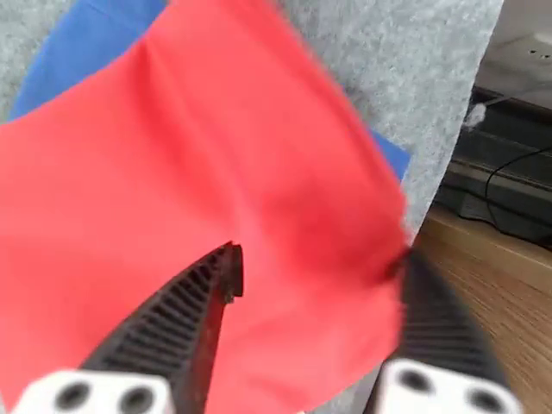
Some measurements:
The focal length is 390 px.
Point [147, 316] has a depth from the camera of 9.5 cm.
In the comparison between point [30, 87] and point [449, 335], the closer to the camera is point [449, 335].
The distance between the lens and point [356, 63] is 19.3 cm.
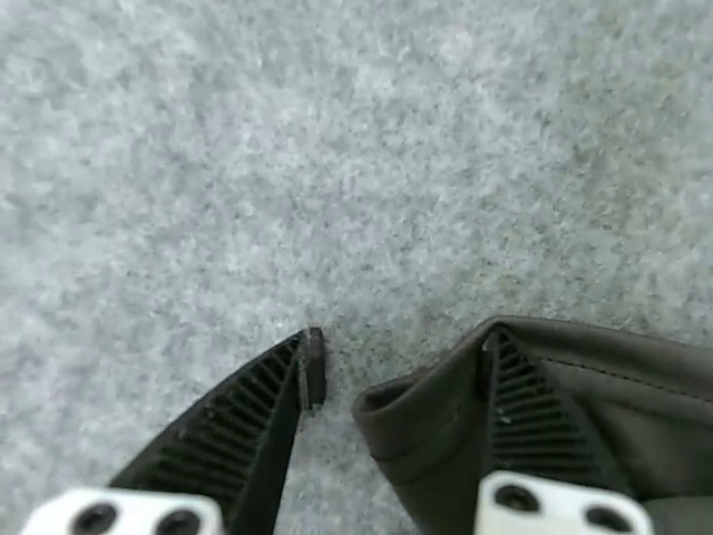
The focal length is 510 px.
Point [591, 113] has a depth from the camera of 11.9 cm.
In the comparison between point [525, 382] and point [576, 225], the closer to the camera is point [525, 382].
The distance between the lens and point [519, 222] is 12.1 cm.
